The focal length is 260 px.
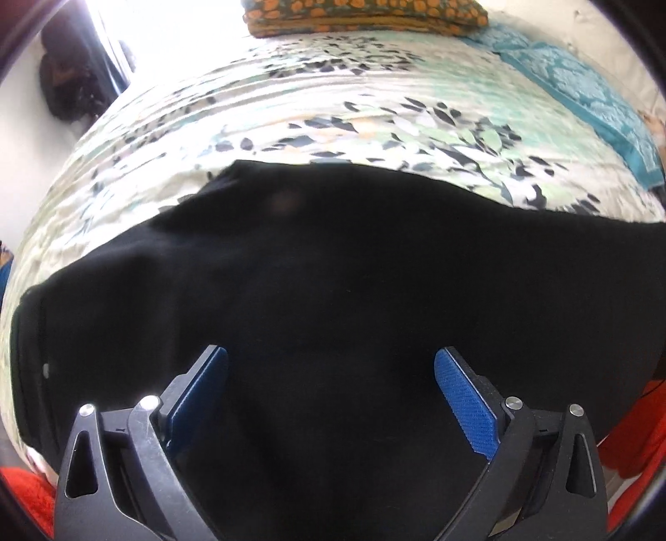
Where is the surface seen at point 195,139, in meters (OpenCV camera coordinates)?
(-0.164, -0.168, 0.253)

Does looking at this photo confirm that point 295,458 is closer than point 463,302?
Yes

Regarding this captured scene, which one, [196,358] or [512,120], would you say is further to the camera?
[512,120]

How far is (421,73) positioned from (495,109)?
16.8 centimetres

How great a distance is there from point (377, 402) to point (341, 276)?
65mm

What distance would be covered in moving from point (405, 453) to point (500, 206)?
0.17m

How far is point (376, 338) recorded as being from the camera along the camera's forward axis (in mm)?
118

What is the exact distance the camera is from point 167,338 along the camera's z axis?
119 millimetres

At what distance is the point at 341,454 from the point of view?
9.4cm

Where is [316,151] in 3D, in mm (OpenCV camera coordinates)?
(-12, -113, 214)

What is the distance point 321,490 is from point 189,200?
0.629ft

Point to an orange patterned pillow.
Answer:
[366, 16]

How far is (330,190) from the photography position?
150 millimetres

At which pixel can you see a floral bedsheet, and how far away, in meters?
[291,112], 0.262 meters

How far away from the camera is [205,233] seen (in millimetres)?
148

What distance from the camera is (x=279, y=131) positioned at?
23.8 cm

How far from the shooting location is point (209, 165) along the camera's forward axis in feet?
0.71

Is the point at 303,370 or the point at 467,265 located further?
the point at 467,265

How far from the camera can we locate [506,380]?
103mm
